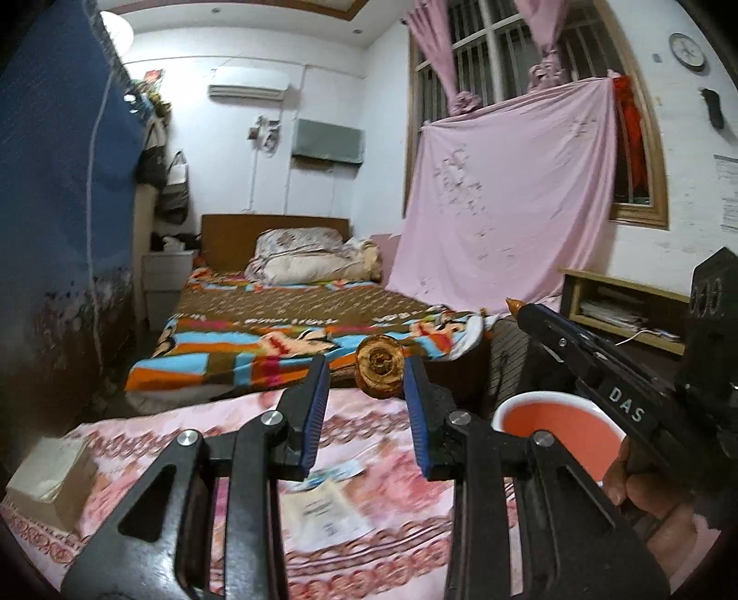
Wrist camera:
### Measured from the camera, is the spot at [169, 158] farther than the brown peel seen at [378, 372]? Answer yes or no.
Yes.

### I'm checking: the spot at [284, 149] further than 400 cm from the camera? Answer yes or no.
No.

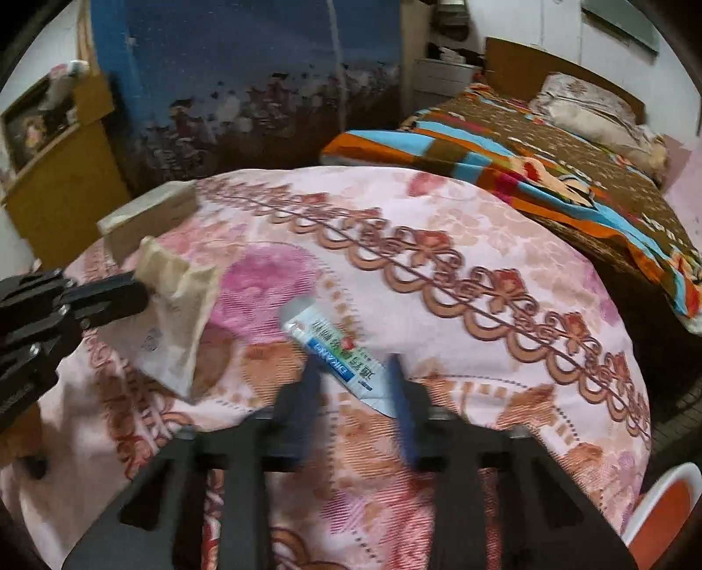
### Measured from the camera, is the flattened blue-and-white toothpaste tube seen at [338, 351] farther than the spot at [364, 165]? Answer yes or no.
No.

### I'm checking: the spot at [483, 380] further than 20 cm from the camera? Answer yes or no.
No.

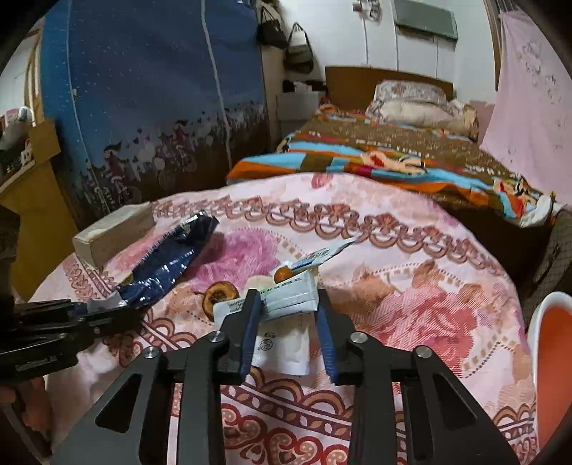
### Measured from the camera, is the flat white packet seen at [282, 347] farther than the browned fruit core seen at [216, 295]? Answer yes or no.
No.

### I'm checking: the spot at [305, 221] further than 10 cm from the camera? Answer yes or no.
Yes.

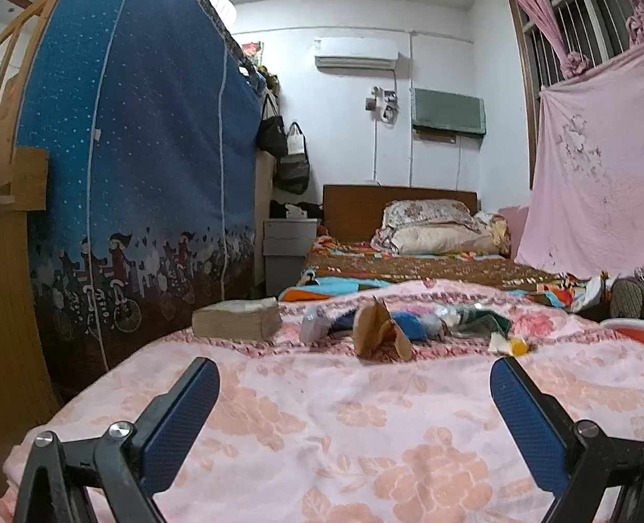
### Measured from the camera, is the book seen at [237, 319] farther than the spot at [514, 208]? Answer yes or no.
No.

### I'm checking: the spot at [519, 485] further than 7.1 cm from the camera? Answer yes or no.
Yes.

